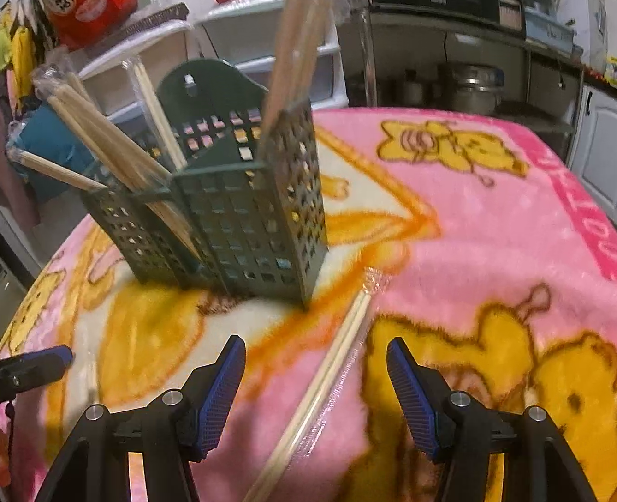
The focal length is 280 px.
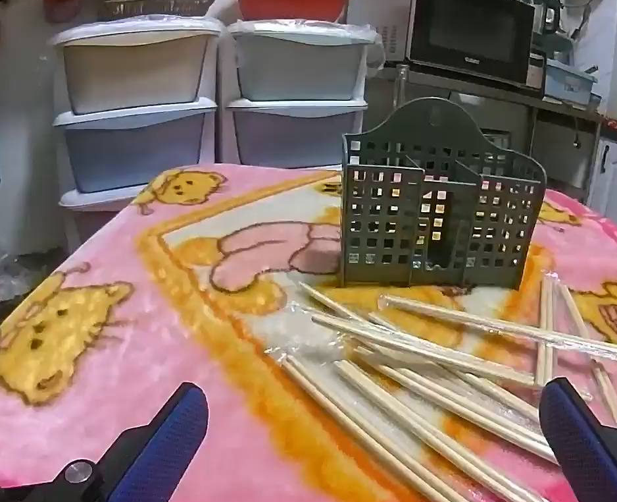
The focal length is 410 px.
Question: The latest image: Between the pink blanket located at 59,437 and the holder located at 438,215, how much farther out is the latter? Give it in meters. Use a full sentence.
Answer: With the pink blanket located at 59,437 set to zero depth, the holder located at 438,215 sits at 0.145 meters.

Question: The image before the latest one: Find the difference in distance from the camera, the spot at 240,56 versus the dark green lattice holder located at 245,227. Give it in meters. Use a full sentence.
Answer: The depth gap between the dark green lattice holder located at 245,227 and the farther spot at 240,56 is 0.415 meters.

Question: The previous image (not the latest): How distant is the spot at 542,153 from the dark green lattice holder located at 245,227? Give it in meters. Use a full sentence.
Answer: Going straight from the dark green lattice holder located at 245,227 to the spot at 542,153 covers 0.446 meters.

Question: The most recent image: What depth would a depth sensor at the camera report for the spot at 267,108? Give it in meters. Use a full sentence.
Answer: The estimated depth of the spot at 267,108 from the camera is 0.801 meters.

